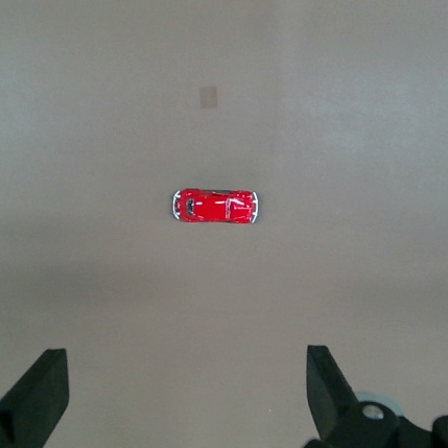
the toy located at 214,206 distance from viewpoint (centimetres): 54.6
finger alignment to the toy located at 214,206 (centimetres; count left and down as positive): (-0.9, -2.3)
